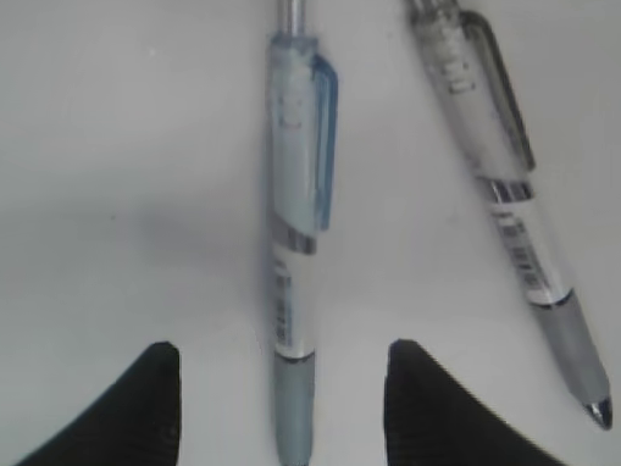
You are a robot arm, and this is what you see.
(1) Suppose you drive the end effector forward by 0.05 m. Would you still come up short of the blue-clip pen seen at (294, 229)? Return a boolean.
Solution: False
